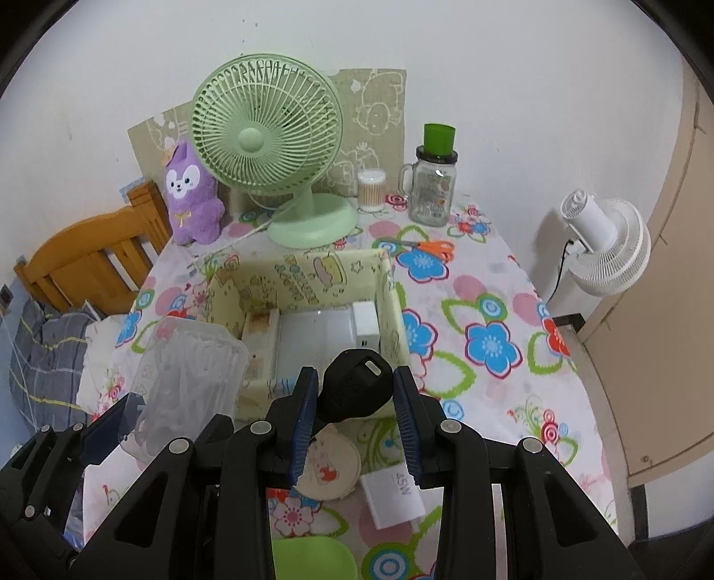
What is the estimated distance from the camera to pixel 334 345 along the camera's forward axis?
0.322 metres

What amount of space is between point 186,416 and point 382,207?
19.93 inches

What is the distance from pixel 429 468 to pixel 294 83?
1.139ft

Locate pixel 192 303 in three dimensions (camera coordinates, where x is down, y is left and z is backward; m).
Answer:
(-0.004, 0.266, -0.392)

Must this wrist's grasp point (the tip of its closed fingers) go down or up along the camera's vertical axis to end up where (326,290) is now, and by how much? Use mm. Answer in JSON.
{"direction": "up", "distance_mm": 55}

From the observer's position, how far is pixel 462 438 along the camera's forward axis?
0.070m

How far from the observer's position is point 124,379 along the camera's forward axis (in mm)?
299

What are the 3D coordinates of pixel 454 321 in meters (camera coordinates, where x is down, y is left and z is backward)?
(0.021, -0.130, -0.345)

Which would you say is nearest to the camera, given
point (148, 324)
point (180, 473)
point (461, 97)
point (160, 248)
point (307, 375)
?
point (180, 473)

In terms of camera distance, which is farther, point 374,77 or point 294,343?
point 374,77

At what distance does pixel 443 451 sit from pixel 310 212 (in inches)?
18.50

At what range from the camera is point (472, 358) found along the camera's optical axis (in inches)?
12.13

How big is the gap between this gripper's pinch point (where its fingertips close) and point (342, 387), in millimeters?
14

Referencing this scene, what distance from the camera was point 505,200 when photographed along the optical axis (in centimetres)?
60.2

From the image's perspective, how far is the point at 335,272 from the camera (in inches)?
12.08

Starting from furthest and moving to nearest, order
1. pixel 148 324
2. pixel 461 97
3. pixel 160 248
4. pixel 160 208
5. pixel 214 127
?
pixel 160 248, pixel 160 208, pixel 461 97, pixel 148 324, pixel 214 127

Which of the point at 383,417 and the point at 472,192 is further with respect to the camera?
the point at 472,192

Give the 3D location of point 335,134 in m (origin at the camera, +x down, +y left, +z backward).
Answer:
(-0.213, 0.024, -0.295)

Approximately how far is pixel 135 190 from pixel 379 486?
70.3cm

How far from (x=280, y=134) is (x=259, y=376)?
279 mm

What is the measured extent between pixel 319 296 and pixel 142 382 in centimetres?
23.1

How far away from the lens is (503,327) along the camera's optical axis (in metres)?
0.334

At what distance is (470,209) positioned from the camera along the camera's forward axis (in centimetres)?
52.8

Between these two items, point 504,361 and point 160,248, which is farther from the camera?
point 160,248

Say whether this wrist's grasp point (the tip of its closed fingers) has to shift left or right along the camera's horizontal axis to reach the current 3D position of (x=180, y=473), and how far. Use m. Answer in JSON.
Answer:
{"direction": "left", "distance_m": 0.048}

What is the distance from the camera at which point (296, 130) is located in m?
0.273

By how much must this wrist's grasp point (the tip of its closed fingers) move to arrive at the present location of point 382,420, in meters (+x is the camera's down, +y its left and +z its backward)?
(0.083, -0.028, -0.140)
